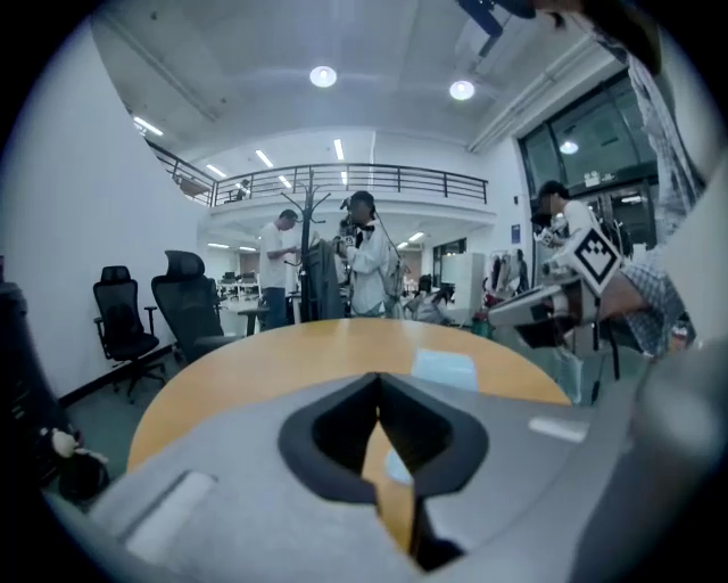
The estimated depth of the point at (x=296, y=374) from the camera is 0.40m.
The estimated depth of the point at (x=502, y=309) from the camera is 0.19m.
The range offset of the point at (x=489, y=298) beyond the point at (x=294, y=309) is 1.91m.
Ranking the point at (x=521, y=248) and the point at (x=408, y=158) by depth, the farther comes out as the point at (x=408, y=158).
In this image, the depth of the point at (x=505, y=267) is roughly 3.06m.
